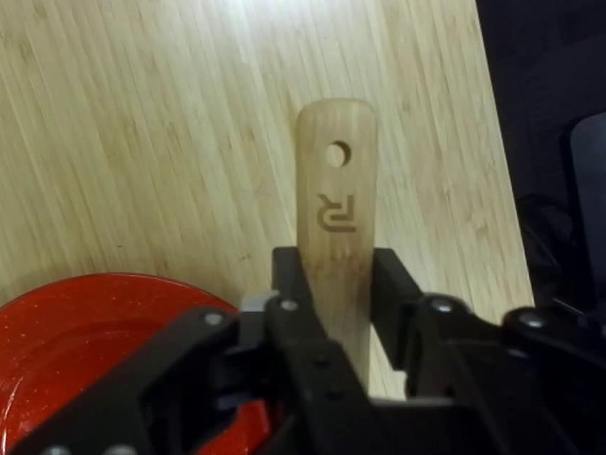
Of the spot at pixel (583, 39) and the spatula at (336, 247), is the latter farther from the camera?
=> No.
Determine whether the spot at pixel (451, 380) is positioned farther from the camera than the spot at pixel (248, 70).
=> No.
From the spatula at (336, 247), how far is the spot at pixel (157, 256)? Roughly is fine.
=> 0.21 m.
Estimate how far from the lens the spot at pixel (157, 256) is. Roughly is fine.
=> 0.34 m.
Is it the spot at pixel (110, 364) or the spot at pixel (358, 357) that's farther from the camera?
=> The spot at pixel (110, 364).
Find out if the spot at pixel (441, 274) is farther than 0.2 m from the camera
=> Yes.
